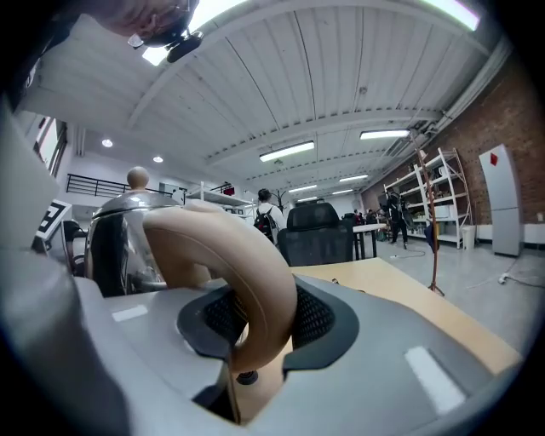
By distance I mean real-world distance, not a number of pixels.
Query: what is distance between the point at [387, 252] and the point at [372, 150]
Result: Approximately 2.29 m.
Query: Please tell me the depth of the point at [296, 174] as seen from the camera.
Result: Approximately 3.35 m.
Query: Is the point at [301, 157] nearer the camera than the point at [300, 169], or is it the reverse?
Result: The point at [301, 157].
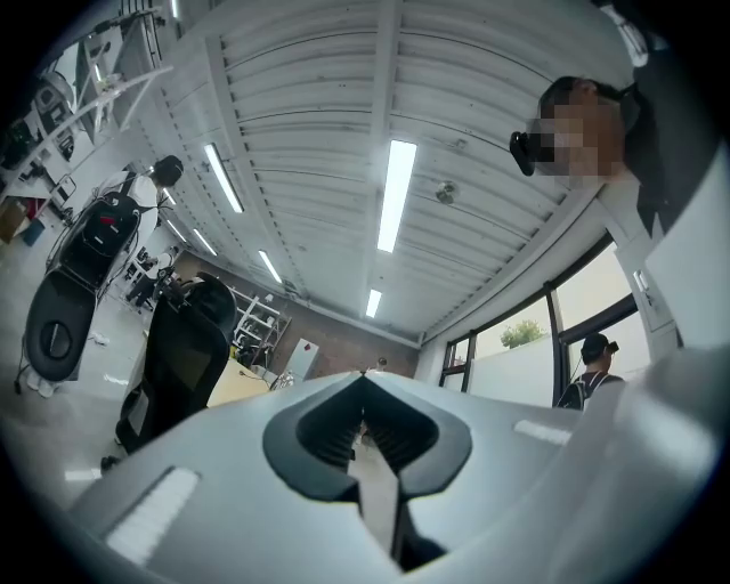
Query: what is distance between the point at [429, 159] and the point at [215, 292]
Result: Approximately 1.43 m.
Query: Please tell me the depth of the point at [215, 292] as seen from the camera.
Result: Approximately 0.39 m.
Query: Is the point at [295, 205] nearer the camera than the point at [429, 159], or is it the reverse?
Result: The point at [429, 159].
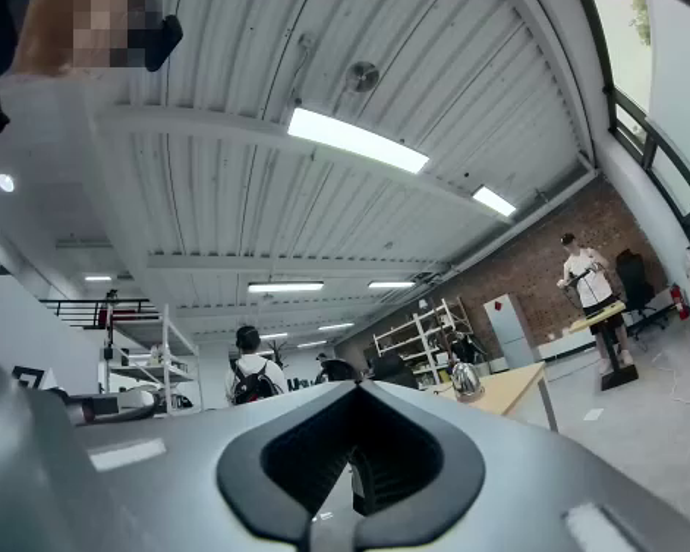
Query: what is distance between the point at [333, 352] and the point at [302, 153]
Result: Approximately 4.50 m.
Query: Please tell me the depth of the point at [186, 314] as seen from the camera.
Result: Approximately 3.06 m.
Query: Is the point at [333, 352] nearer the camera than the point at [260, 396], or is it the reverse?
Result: The point at [260, 396].
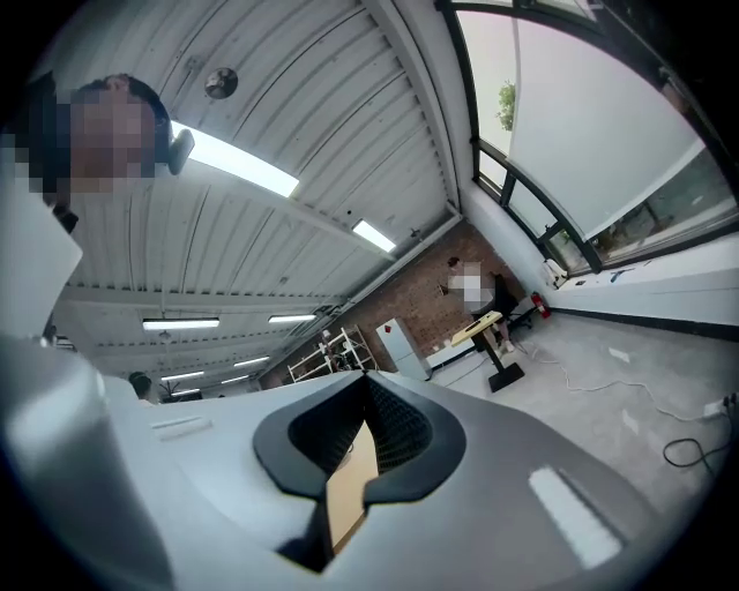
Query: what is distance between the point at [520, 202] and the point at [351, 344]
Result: Approximately 3.32 m.
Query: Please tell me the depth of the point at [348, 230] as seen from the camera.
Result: Approximately 1.99 m.
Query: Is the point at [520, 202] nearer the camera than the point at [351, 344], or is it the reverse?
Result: The point at [520, 202].
